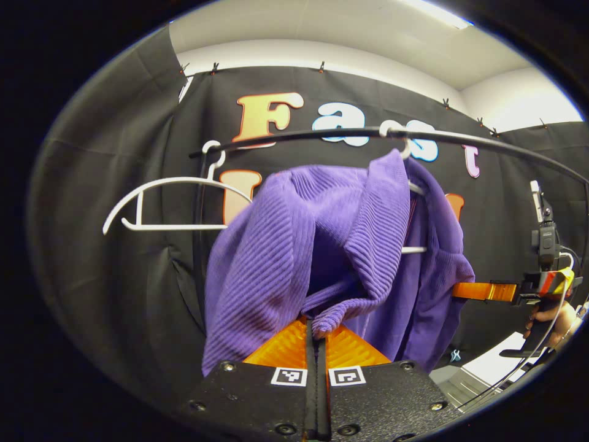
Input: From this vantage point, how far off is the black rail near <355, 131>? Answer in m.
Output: 0.235
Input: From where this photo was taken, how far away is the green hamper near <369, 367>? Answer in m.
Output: not in view
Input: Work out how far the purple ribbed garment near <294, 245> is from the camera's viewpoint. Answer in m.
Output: 0.121
